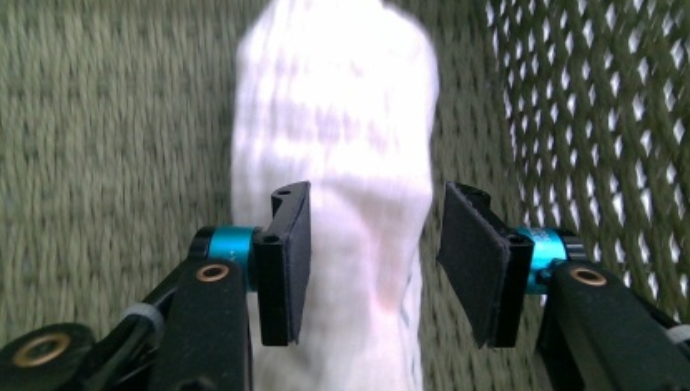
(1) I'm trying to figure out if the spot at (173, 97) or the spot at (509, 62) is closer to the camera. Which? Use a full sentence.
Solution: Comparing the spot at (173, 97) and the spot at (509, 62), the smaller distance from the camera belongs to the spot at (173, 97).
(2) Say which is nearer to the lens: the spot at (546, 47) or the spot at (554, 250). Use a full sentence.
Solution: Of the spot at (546, 47) and the spot at (554, 250), the shallower in depth is the spot at (554, 250).
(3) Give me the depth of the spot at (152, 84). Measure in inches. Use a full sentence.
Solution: The spot at (152, 84) appears at a camera distance of 5.9 inches.
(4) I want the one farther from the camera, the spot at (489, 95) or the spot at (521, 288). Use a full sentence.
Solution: Of the spot at (489, 95) and the spot at (521, 288), the one sitting further away is the spot at (489, 95).
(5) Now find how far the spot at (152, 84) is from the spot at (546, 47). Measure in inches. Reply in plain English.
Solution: Straight-line distance, the spot at (546, 47) to the spot at (152, 84): 6.9 inches.
